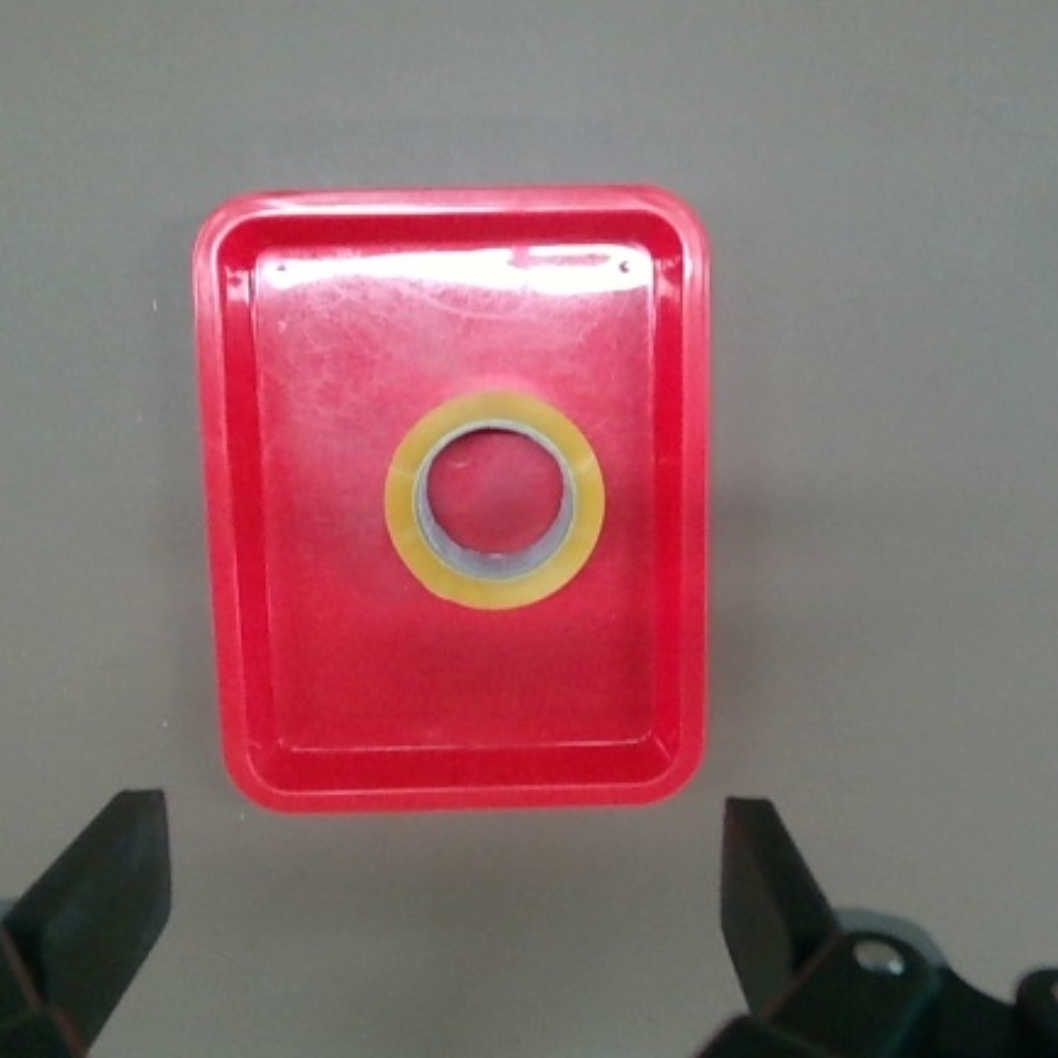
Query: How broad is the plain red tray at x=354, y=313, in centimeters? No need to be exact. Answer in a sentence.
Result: Width-wise, the plain red tray at x=354, y=313 comes in at 26 centimeters.
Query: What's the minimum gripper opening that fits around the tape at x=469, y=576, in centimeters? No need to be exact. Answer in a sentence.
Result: Side to side, the width of the tape at x=469, y=576 is about 11 centimeters.
